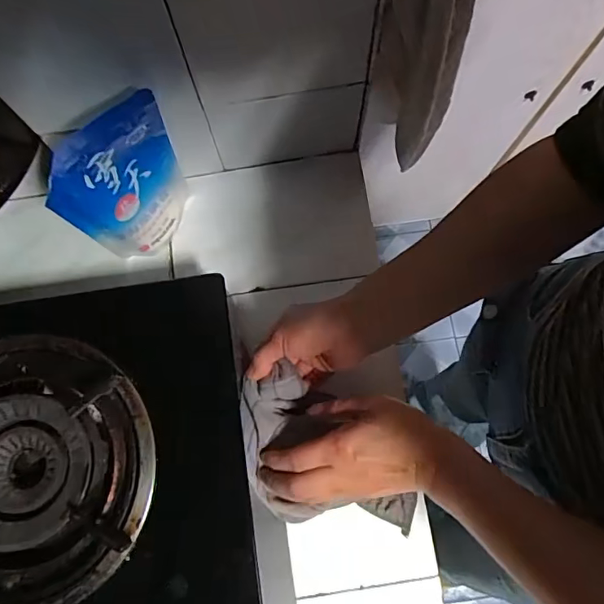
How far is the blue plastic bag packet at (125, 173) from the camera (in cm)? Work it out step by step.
Edges: (128, 90), (128, 257)
Actual span ~ 15.2 cm
Apparent span = 257 - 90 = 167 px
Focal length ~ 490 px
Distance = focal length * actual span / apparent span = 490 * 15.2 / 167 = 44.6 cm
